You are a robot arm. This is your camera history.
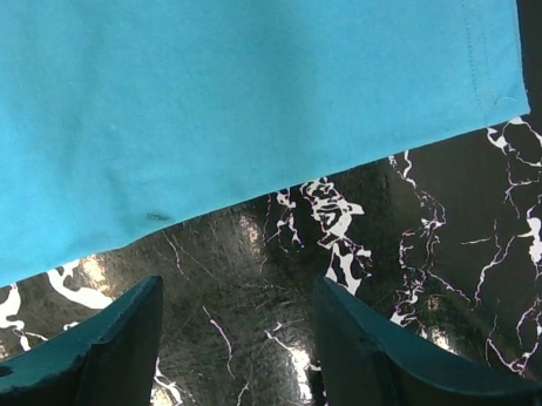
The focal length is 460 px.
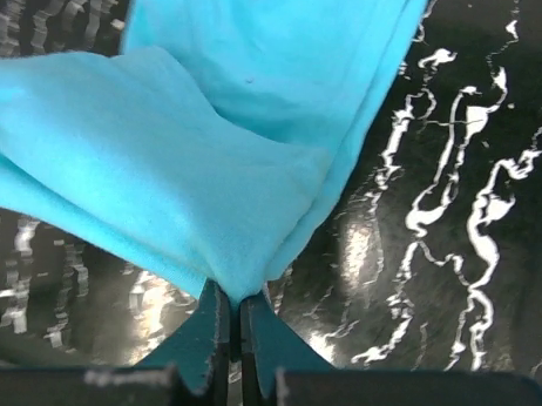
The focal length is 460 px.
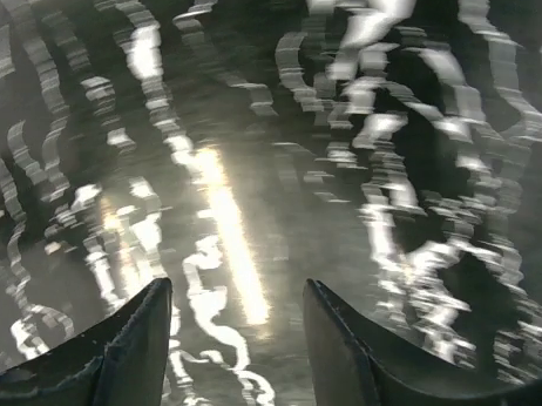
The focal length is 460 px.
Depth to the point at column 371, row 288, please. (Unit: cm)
Looks like 27.1 cm.
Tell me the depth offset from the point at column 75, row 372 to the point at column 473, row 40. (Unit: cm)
The point at column 473, row 40 sits 15.2 cm further back.
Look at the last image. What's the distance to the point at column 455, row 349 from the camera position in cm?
Maybe 27.0 cm.
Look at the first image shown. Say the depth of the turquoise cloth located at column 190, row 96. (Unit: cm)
Somewhere near 20.3 cm.
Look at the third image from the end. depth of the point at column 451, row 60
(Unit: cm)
The point at column 451, row 60 sits about 21.4 cm away.
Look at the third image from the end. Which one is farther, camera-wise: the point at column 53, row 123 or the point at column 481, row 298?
The more distant is the point at column 481, row 298.
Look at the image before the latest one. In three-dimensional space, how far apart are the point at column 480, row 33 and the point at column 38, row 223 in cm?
Roughly 35.3 cm in a straight line.
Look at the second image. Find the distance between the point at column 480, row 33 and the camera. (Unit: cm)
Close to 32.1 cm.
